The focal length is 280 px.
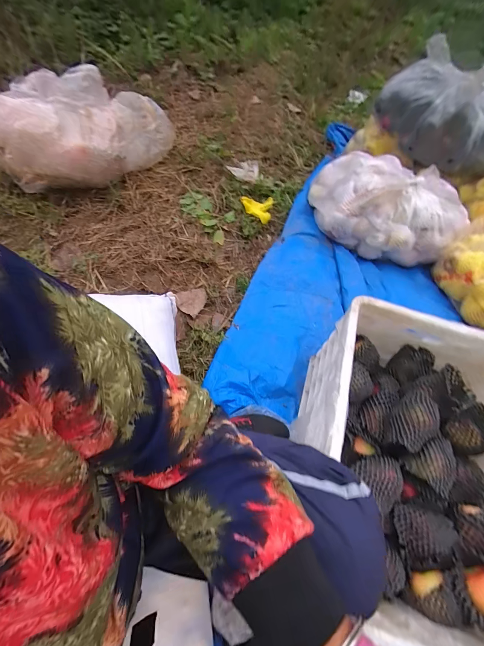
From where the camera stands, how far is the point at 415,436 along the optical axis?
1.583 ft

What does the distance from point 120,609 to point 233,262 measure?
887 millimetres

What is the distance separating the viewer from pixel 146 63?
163.0 centimetres

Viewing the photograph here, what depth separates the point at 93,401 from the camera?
0.151 m

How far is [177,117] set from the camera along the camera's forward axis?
4.558 feet

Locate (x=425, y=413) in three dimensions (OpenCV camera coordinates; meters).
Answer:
(0.317, 0.156, 0.492)

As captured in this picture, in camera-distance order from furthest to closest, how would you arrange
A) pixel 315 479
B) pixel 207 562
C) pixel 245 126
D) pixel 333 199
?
pixel 245 126
pixel 333 199
pixel 315 479
pixel 207 562

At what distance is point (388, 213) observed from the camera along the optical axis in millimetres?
915

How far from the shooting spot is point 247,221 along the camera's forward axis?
107.6 centimetres

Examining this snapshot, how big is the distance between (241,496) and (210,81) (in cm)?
200.2

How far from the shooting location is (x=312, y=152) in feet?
4.546

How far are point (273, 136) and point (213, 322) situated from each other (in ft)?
3.525

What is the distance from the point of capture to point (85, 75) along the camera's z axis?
3.704 feet

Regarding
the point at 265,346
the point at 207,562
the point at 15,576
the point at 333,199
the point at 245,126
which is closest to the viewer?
the point at 15,576

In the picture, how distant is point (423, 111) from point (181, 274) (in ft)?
3.462

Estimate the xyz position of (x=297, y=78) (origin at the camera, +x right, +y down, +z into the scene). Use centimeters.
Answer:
(36.0, -159.3, 186.0)

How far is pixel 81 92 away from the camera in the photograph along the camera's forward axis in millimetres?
1114

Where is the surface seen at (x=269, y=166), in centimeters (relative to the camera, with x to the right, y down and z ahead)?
(13.0, -73.7, 134.1)

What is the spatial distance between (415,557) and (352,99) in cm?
215.6

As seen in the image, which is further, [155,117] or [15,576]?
[155,117]

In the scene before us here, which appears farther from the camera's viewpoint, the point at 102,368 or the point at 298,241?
the point at 298,241

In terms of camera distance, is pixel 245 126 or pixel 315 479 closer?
pixel 315 479

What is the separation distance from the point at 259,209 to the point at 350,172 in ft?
1.122
